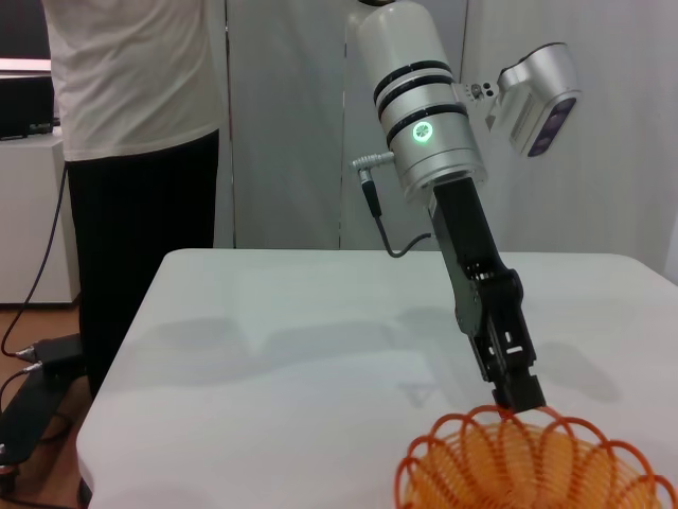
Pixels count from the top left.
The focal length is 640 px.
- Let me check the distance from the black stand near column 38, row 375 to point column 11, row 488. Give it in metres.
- Around 0.32 m
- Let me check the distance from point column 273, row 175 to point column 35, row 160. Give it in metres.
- Around 0.69 m
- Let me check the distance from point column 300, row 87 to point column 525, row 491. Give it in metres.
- Around 1.69 m
